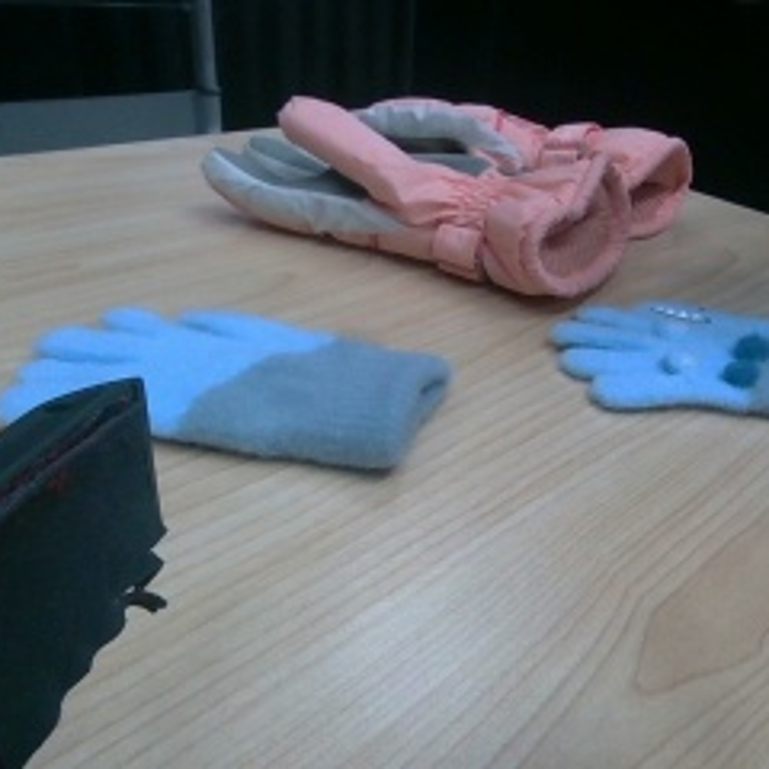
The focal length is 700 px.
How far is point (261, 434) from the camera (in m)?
0.20
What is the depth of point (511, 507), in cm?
19.6
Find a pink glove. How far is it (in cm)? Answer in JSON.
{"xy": [527, 232], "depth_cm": 27.8}
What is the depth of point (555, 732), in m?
0.14
